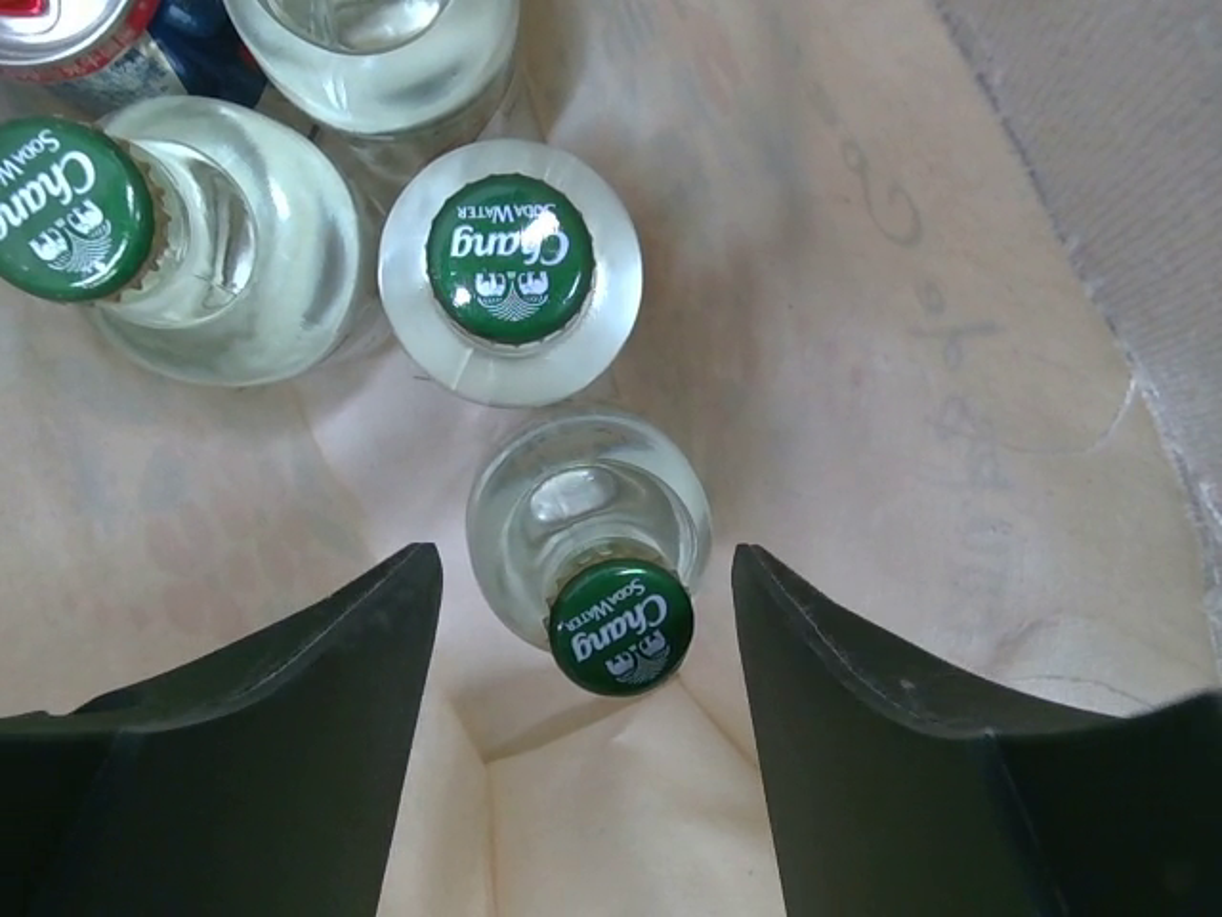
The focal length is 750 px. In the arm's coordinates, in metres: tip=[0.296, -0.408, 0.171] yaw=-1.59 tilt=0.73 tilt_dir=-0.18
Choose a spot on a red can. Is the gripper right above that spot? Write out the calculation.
Red can: pixel (58, 39)
Going straight down, the gripper lands at: (584, 561)
Offset right in the image ≈ -0.096 m
Offset up in the image ≈ 0.099 m
Image right, in the arm's axes = (cos(yaw), sin(yaw)) = (cos(-1.59), sin(-1.59)) = (-0.019, -1.000)
Image up, in the arm's axes = (-sin(yaw), cos(yaw)) = (1.000, -0.019)
Move = offset right × image right + offset up × image up = -0.096 × (-0.019, -1.000) + 0.099 × (1.000, -0.019) = (0.101, 0.094) m
Goal = tip + move = (0.296, -0.408) + (0.101, 0.094) = (0.397, -0.314) m
Length of the move = √(0.101² + 0.094²) = 0.138 m
Lined up (within 0.02 m)? 0.138 ≥ 0.02, so no
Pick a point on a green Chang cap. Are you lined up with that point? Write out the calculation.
Green Chang cap: pixel (621, 627)
Going straight down, the gripper lands at: (584, 561)
Offset right in the image ≈ 0.005 m
Offset up in the image ≈ -0.007 m
Image right, in the arm's axes = (cos(yaw), sin(yaw)) = (cos(-1.59), sin(-1.59)) = (-0.019, -1.000)
Image up, in the arm's axes = (-sin(yaw), cos(yaw)) = (1.000, -0.019)
Move = offset right × image right + offset up × image up = 0.005 × (-0.019, -1.000) + (-0.007) × (1.000, -0.019) = (-0.007, -0.005) m
Goal = tip + move = (0.296, -0.408) + (-0.007, -0.005) = (0.289, -0.413) m
Length of the move = √((-0.007)² + (-0.005)²) = 0.009 m
Lined up (within 0.02 m)? 0.009 < 0.02, so yes
